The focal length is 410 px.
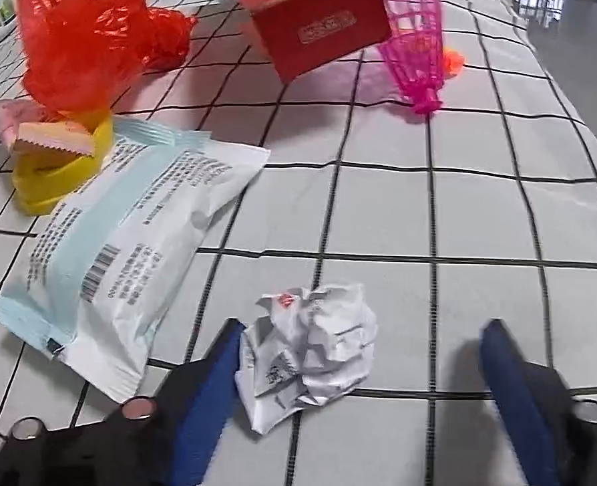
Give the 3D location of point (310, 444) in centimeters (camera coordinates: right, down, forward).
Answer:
(0.2, 5.7, 10.7)

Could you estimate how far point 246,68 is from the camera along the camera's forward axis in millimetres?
237

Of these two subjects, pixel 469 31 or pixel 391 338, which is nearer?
pixel 391 338

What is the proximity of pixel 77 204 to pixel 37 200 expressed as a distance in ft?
0.250

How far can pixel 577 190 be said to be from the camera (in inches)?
5.65

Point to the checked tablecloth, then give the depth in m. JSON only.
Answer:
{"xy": [429, 211], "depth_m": 0.149}

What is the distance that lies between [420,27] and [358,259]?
0.362 feet

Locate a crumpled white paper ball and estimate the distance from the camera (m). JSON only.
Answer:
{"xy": [312, 351], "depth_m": 0.102}

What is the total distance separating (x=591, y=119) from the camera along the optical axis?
4.042 ft

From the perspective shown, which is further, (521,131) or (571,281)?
(521,131)

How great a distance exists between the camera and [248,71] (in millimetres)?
234

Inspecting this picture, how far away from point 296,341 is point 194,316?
0.156 feet

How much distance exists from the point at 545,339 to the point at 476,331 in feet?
0.079

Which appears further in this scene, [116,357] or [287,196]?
[287,196]

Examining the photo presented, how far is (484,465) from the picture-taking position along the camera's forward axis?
0.094m

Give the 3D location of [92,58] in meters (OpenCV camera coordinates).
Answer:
(-0.101, -0.085, 0.164)

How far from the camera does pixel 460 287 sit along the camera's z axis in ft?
0.420

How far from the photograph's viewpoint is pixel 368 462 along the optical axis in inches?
4.00

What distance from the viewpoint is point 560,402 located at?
68 mm
